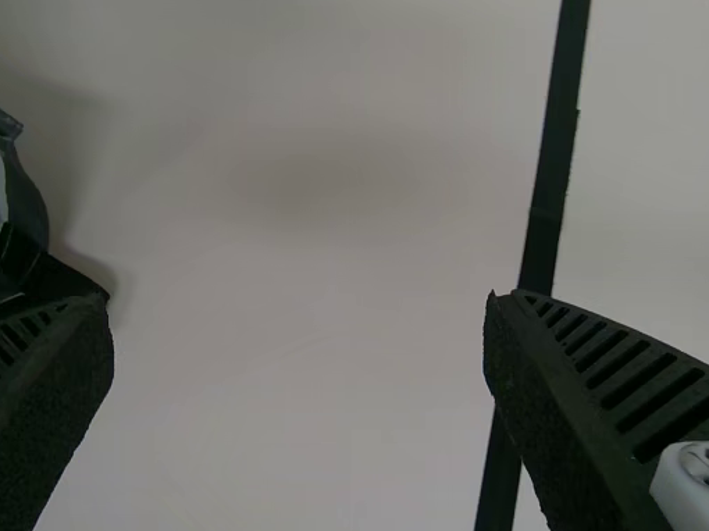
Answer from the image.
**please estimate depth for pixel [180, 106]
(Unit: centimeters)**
33.6

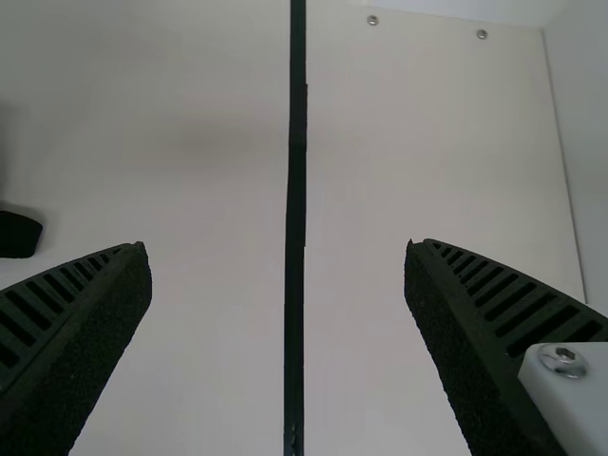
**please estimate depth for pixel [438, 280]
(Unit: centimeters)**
9.2

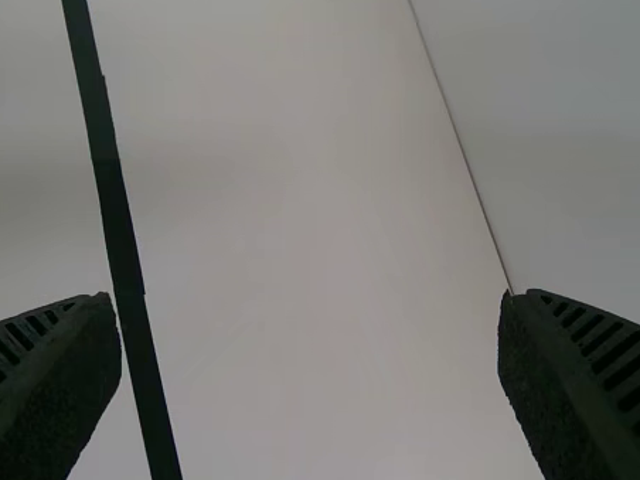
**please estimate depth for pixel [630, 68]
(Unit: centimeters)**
36.3

